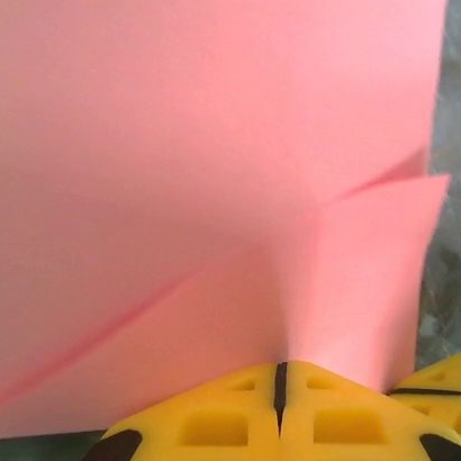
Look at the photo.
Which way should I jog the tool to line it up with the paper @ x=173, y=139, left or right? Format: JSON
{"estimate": "left"}
